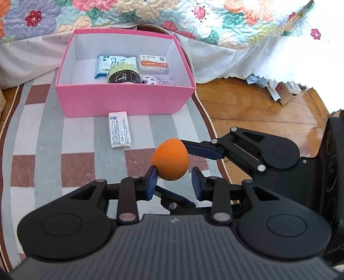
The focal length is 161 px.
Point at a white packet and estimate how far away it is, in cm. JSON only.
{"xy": [119, 128], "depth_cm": 31.8}
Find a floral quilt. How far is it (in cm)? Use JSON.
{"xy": [215, 17], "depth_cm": 36.4}
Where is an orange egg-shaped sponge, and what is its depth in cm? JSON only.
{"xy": [169, 160], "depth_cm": 15.1}
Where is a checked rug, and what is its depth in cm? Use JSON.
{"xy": [53, 151], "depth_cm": 25.9}
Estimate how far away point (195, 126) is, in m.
0.429
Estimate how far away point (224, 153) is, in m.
0.160
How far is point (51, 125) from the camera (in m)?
0.281
